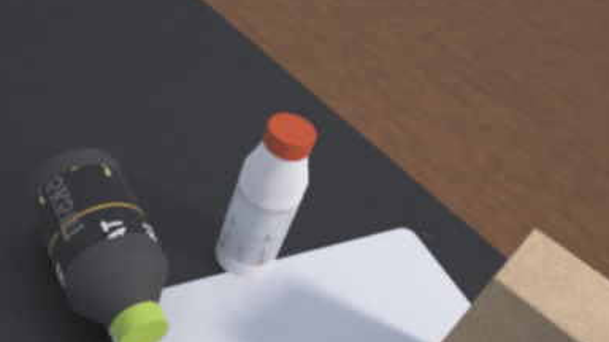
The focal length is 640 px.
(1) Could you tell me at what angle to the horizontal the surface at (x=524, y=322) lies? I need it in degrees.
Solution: 90
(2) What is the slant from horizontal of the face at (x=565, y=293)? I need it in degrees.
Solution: 0
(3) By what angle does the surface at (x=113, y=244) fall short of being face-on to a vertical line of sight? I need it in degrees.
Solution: 9
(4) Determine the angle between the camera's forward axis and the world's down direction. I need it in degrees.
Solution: 51
